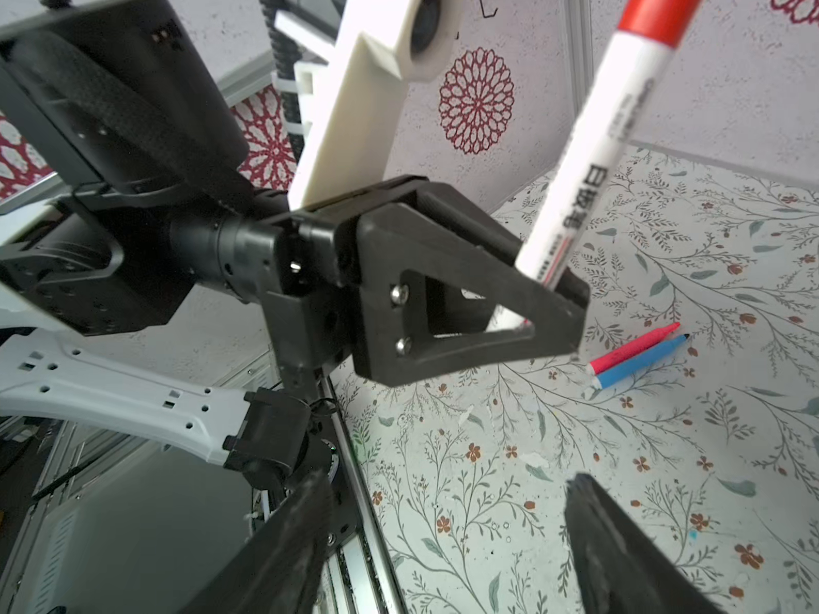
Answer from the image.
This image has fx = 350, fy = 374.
Under the rule 'ignore the red pen cap at <658, 14> unless it is the nearer of it and the blue pen at <662, 350> to the lens', is the red pen cap at <658, 14> ignored? no
Sorting detections by x ascending, would the blue pen at <662, 350> come after or before an object sitting exactly at the image centre? after
Suppose a lens blur is added that grows stronger with distance from the camera. Which of the blue pen at <662, 350> or the red pen cap at <658, 14> would be less blurred? the red pen cap
